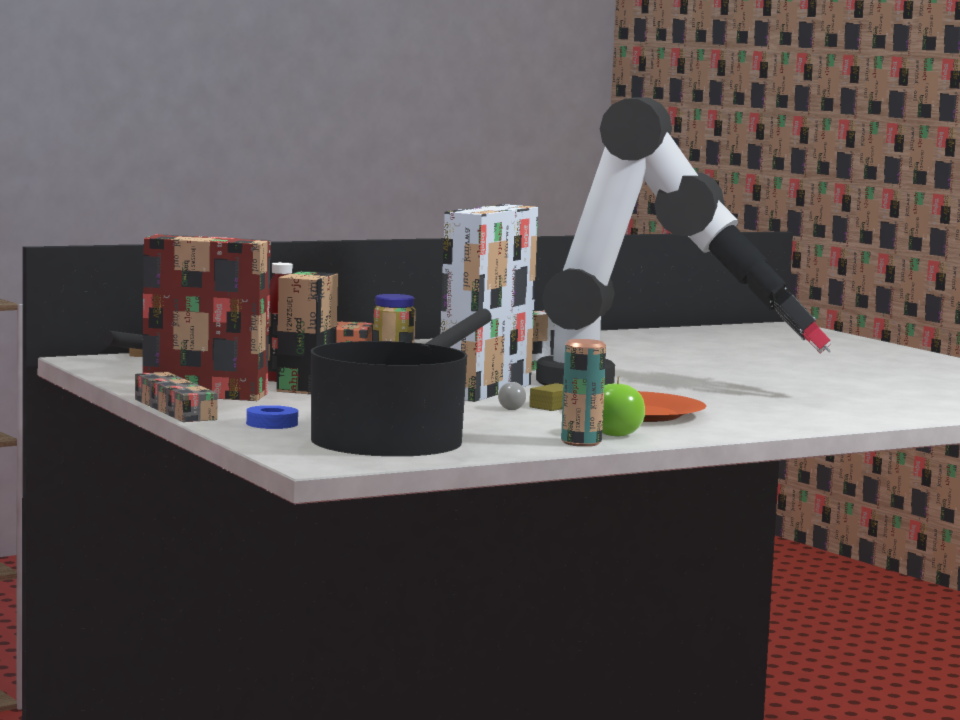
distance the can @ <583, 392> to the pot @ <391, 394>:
0.9 feet
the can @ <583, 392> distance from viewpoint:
8.7 feet
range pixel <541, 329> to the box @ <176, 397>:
2.4 feet
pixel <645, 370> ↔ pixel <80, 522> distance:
3.1 feet
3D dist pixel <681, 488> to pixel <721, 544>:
0.5 feet
